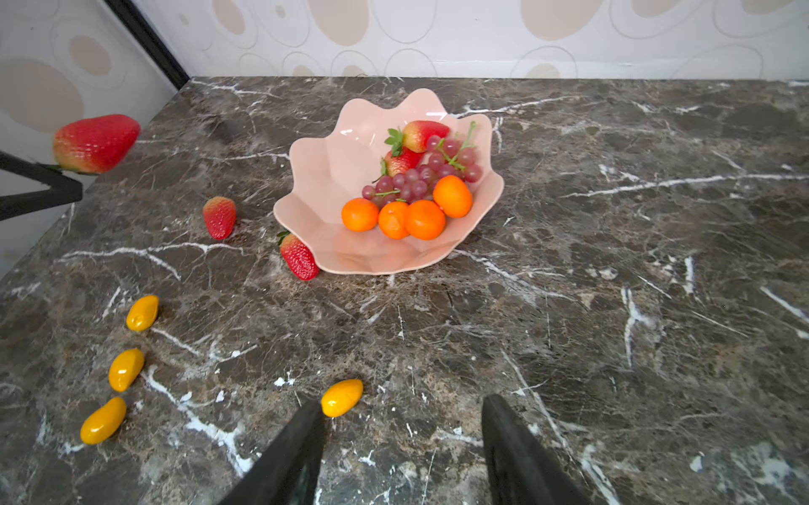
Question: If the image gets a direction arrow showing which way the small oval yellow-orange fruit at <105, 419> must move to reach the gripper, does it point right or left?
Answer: right

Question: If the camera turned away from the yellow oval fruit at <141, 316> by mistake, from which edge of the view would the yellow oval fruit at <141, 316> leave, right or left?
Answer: left

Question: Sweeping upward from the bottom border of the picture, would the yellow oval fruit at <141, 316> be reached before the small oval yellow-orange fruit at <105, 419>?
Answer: no

